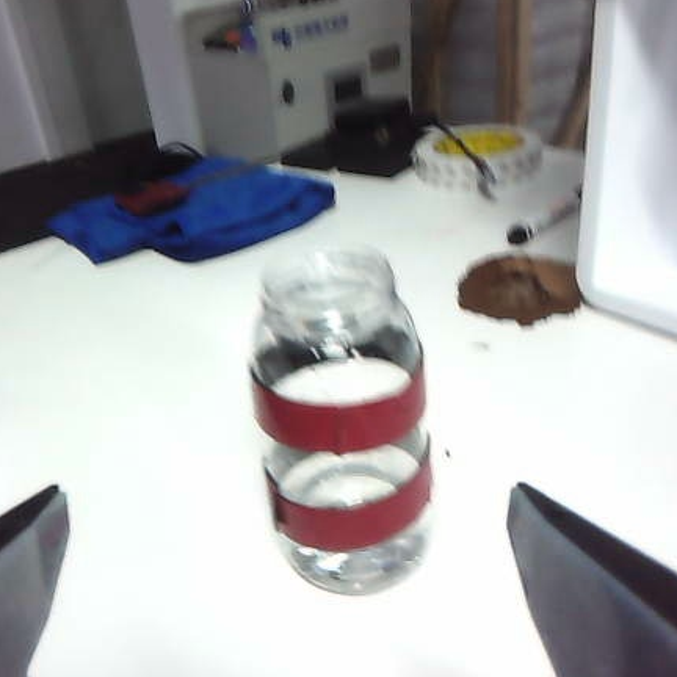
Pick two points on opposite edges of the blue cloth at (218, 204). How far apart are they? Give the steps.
Actual size ~ 20.2 cm
Edge pixels: (85, 252), (300, 175)
Size in pixels = sqrt((300 - 85)**2 + (252 - 175)**2) = 228 px
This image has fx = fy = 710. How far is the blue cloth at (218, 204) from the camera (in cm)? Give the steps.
Depth = focal length * actual size / size in pixels = 710 * 20.2 / 228 = 62.9 cm
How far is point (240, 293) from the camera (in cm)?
52.2
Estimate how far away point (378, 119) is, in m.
0.739
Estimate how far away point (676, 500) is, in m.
0.299
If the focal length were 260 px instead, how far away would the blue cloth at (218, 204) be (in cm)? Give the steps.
Depth = focal length * actual size / size in pixels = 260 * 20.2 / 228 = 23.0 cm
